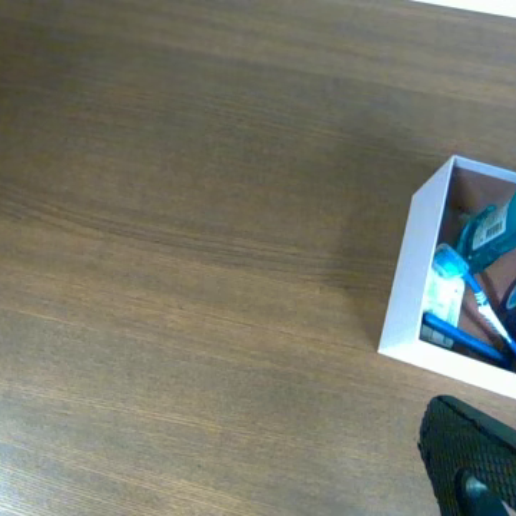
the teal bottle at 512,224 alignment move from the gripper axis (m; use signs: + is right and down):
+0.271, +0.081
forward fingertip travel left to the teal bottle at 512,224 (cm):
31.4
